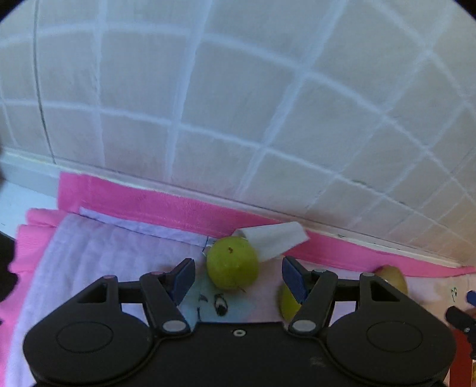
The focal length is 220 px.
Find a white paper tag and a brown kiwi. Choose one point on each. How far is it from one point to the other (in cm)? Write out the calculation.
White paper tag: at (276, 239), depth ~ 21.2 cm
Brown kiwi: at (394, 277), depth ~ 23.1 cm
Difference across the image ~ 18.1 cm
Depth difference = 23.1 - 21.2 = 1.9 cm
Distance = sqrt(difference across the image**2 + depth difference**2) = sqrt(18.1**2 + 1.9**2) = 18.2 cm
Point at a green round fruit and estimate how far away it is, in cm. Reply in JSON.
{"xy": [232, 263], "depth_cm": 17.7}
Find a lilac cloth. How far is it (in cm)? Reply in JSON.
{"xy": [89, 253], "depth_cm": 15.0}
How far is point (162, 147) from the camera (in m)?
0.179
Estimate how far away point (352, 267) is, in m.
0.260
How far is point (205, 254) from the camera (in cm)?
20.4
